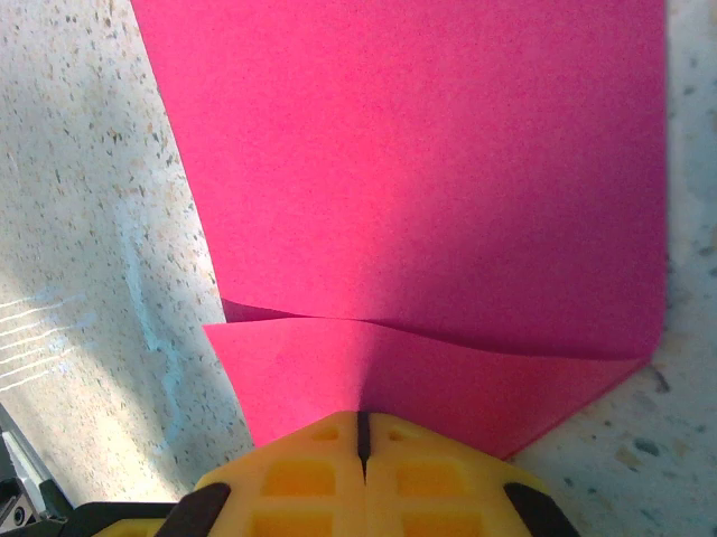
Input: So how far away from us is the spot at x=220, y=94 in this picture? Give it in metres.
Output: 0.094 m
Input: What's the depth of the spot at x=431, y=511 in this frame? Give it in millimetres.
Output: 56 mm
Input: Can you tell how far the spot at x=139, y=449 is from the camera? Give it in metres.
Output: 0.208 m
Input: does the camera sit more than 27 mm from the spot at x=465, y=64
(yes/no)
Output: yes
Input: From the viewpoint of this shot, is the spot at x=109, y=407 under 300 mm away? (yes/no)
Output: yes
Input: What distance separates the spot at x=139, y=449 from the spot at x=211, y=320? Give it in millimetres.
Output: 125 mm
